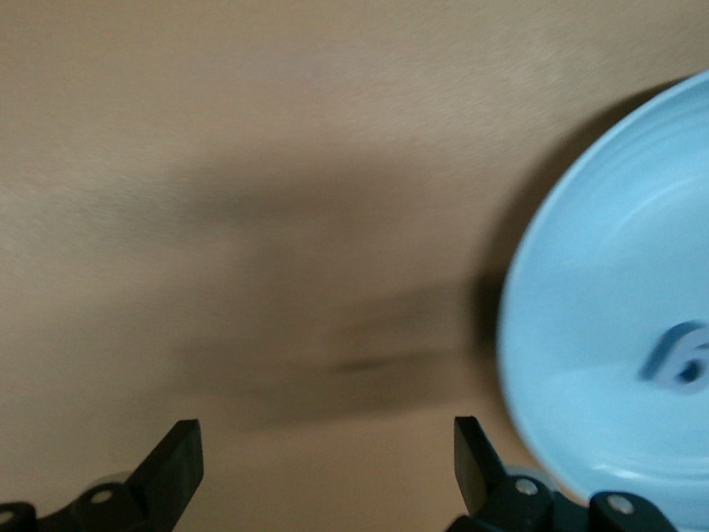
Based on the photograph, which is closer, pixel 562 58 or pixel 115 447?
pixel 562 58

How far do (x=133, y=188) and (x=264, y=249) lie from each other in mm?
63

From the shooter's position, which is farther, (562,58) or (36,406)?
(36,406)

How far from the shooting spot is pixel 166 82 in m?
0.17

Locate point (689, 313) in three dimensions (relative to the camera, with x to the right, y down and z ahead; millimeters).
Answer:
(144, 20, 183)

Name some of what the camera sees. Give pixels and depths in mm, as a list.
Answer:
- pale blue letter (678, 359): 183 mm
- sky blue plate (598, 334): 188 mm

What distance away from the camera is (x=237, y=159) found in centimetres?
18.2

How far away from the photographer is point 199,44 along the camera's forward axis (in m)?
0.17

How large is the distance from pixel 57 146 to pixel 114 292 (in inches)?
2.68

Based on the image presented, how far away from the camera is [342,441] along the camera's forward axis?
0.22 metres

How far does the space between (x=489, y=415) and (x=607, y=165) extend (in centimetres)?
12.3

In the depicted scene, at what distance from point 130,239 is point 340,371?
11.5 cm

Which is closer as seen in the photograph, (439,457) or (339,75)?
(339,75)

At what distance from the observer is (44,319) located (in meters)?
0.21

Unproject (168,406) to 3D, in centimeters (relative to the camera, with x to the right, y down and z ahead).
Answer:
(-9.5, 7.0, 21.6)

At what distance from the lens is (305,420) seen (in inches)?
8.41

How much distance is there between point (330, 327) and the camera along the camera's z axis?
7.87 inches

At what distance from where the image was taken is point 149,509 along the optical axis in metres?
0.11
